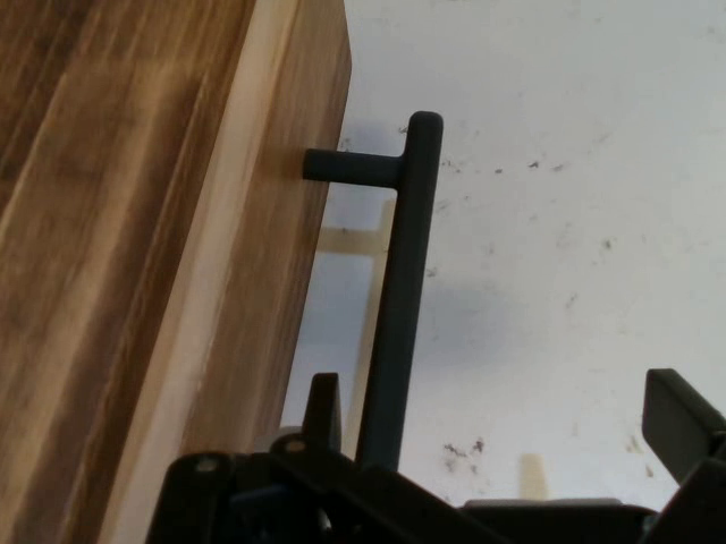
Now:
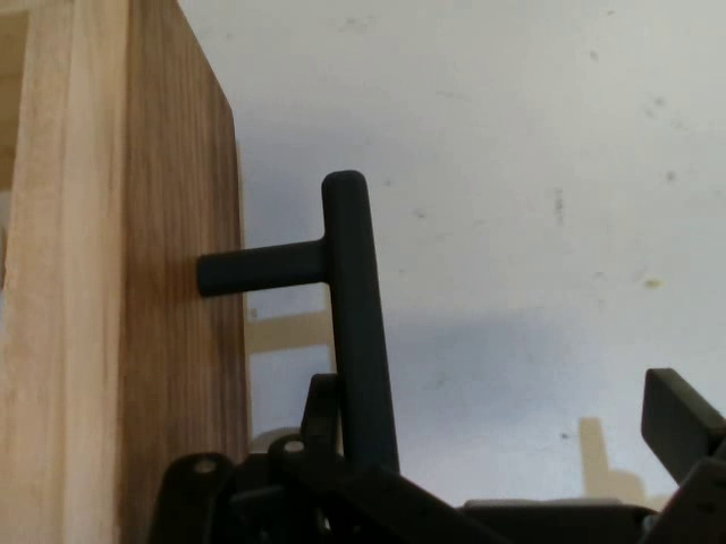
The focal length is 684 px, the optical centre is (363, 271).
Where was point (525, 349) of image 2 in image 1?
out of view
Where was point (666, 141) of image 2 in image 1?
out of view
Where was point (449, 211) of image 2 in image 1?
out of view
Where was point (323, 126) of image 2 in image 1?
[683, 104]
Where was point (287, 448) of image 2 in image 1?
on the gripper
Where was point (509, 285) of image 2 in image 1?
out of view
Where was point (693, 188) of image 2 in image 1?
out of view
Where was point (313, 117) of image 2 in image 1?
[674, 95]
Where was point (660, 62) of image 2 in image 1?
out of view
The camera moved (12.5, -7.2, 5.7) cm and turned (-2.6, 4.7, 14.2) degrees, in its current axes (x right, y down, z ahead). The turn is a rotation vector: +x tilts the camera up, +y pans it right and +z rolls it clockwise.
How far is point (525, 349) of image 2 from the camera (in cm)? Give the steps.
In image 1: out of view, so can't triangulate
Depth by eye ≈ 25.8 cm
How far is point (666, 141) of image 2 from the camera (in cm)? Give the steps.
In image 1: out of view, so can't triangulate
Depth by eye ≈ 28.1 cm
